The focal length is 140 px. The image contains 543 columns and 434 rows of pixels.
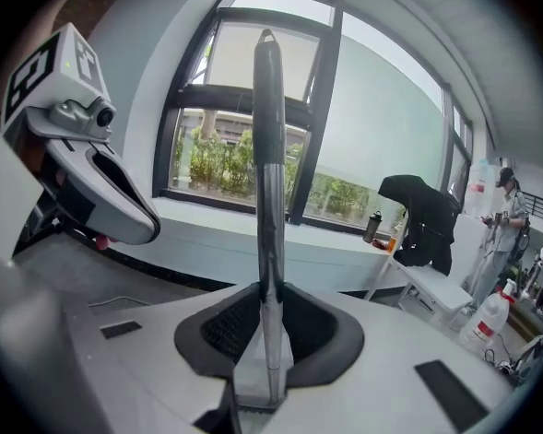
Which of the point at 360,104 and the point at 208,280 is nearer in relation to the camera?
the point at 208,280

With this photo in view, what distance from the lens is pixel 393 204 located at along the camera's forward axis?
3.270 ft

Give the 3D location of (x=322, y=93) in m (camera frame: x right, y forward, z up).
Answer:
(0.296, 0.634, 0.730)

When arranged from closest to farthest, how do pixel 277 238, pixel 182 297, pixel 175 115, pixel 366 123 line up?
pixel 277 238
pixel 182 297
pixel 175 115
pixel 366 123

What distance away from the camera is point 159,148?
65.2 centimetres

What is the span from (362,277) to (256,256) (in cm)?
67.8

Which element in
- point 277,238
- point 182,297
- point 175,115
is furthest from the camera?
point 175,115

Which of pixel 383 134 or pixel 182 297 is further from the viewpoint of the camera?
pixel 383 134

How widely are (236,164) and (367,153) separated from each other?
93.9cm

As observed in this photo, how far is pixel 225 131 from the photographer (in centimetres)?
78.4

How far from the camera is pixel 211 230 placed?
571 millimetres

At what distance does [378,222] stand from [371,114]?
797 mm

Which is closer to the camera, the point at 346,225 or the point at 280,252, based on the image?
the point at 280,252

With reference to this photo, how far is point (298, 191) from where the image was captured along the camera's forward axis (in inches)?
31.40

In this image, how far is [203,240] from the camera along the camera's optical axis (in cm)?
58.0

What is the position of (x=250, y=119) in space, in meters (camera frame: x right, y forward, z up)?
(-0.134, 0.767, 0.615)

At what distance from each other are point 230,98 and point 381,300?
1703 mm

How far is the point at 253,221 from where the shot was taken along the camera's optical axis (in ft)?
2.45

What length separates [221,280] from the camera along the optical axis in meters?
0.65

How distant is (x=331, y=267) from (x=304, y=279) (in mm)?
157

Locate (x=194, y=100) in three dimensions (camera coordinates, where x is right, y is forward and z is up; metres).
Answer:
(-0.461, 0.632, 0.700)

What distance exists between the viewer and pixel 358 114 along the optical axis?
0.76m

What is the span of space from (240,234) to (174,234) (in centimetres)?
30.9
